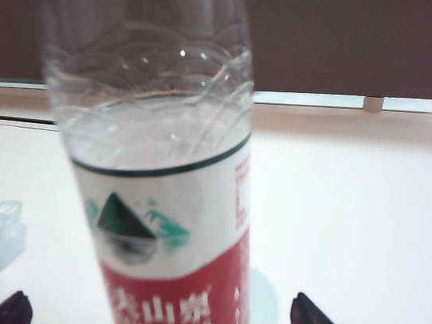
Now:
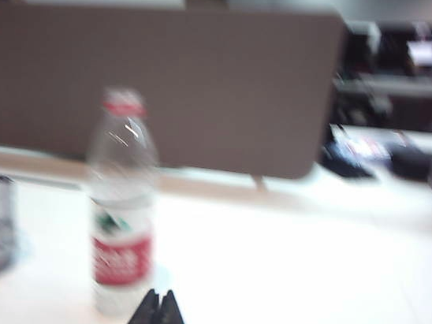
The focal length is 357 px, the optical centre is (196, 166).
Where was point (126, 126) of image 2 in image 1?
out of view
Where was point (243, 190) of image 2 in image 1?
[345, 114]
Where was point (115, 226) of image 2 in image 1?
[140, 230]
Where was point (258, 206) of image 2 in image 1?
[381, 138]
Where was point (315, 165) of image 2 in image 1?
out of view
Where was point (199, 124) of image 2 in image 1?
[273, 14]
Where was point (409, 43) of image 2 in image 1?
out of view
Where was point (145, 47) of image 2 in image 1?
out of view
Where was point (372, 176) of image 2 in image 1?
out of view
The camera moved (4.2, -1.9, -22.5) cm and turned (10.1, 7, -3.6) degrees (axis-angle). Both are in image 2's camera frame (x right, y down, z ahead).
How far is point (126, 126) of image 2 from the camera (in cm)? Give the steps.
Match in image 1: out of view, so can't triangulate
Depth by eye ≈ 31.3 cm
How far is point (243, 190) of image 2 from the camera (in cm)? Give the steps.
Match in image 1: (345, 114)
Lens distortion: small
With the camera's turn undone = (345, 114) rotated by (-10.1, -7, 3.6) degrees = (296, 186)
Shift in x = 296 - 243 = 53 px
Pixels from centre = 296 - 196 = 100 px
Depth = (focal length × move right - pixels from centre × move ahead) / shift = (357 × 4.2 - 100 × (-22.5)) / 53 = (1499.4 - (-2250)) / 53 = 3749.4 / 53 = 70.7 cm
